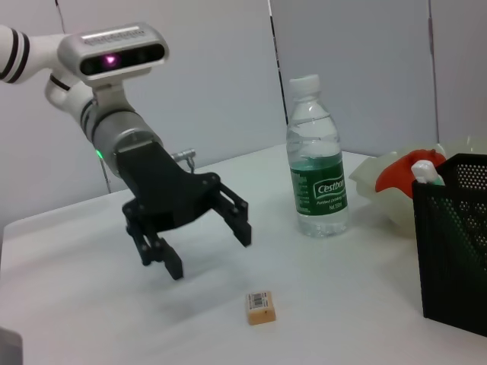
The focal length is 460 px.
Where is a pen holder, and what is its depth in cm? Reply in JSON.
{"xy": [450, 212], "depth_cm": 30.8}
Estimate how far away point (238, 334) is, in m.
0.38
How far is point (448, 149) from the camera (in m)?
0.59
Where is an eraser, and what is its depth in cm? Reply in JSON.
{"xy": [261, 312], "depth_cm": 38.2}
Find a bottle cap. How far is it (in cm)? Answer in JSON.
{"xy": [305, 87], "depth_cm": 48.2}
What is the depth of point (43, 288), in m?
0.53
